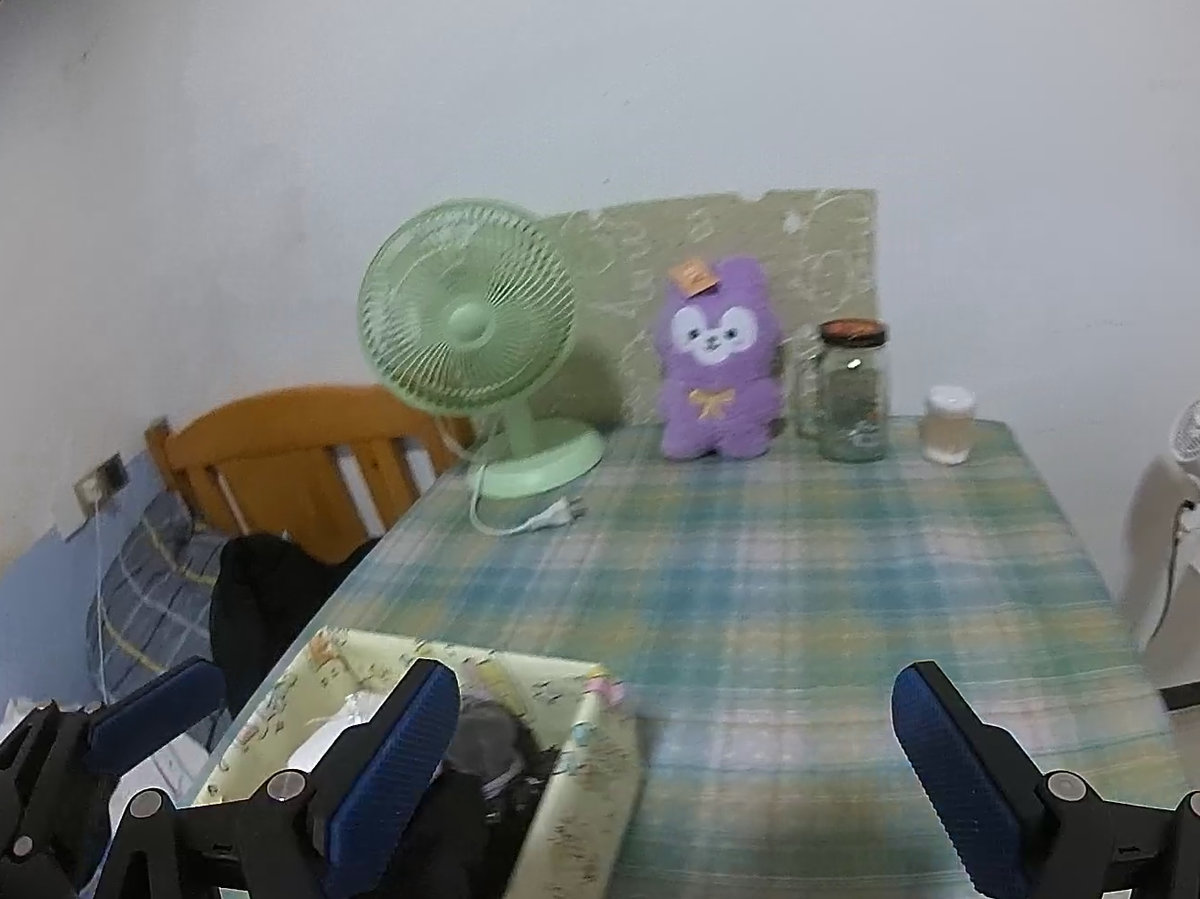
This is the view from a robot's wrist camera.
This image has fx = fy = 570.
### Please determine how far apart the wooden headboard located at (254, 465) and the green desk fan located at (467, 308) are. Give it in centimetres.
77.8

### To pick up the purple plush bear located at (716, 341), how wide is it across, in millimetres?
124

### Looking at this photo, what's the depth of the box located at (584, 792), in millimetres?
216

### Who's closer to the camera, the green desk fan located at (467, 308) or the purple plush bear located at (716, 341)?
green desk fan

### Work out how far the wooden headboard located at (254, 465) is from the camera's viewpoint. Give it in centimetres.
88.8

